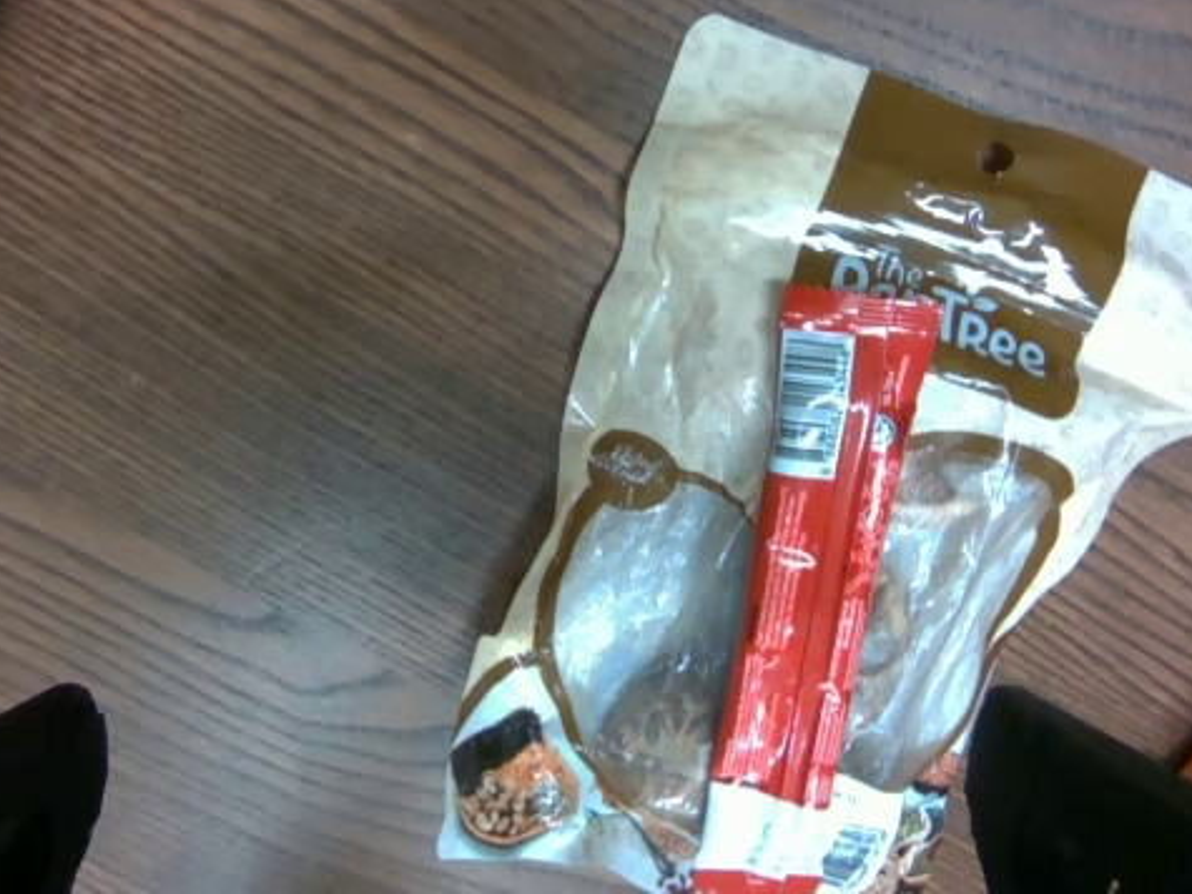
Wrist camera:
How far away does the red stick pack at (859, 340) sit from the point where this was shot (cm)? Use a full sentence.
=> The range from the camera to the red stick pack at (859, 340) is 17.7 cm.
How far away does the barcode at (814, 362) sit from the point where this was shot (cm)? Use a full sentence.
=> The range from the camera to the barcode at (814, 362) is 17.8 cm.
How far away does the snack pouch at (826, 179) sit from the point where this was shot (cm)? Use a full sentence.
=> The range from the camera to the snack pouch at (826, 179) is 18.6 cm.
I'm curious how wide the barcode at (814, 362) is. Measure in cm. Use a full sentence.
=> The span of the barcode at (814, 362) from edge to edge is 1.5 cm.
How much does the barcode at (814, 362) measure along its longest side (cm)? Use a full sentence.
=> Along its longest axis, the barcode at (814, 362) measures 3.2 cm.
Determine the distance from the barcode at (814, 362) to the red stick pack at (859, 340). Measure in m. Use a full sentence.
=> From the barcode at (814, 362) to the red stick pack at (859, 340) it is 0.011 m.
